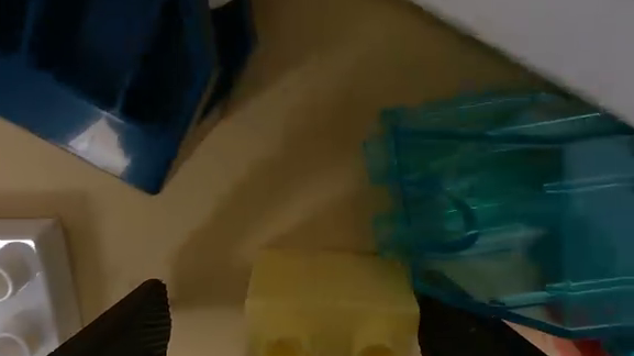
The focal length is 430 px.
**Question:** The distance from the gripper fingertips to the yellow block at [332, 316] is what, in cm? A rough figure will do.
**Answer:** About 2 cm straight-line.

